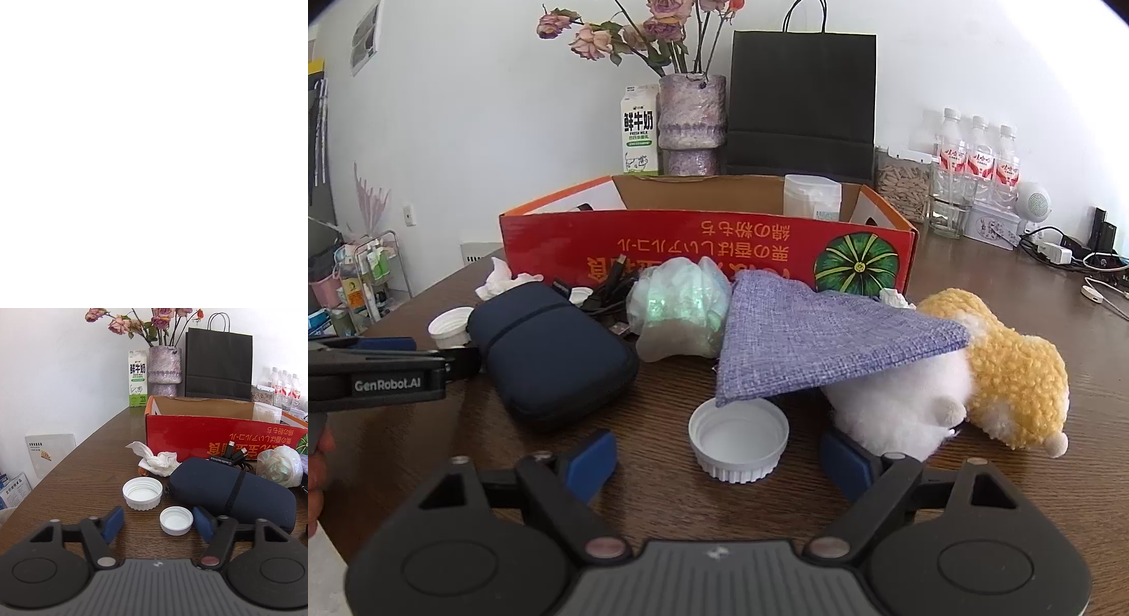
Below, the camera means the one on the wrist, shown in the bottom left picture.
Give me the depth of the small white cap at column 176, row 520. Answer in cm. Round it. Around 15 cm.
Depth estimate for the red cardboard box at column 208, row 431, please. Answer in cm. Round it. Close to 23 cm.
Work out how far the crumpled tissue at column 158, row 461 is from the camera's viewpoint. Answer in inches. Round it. Approximately 8 in.
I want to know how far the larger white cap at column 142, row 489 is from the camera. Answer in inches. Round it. It's about 7 in away.
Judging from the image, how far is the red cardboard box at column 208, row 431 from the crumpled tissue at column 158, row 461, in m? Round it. My estimate is 0.08 m.
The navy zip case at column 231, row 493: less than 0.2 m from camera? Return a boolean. true
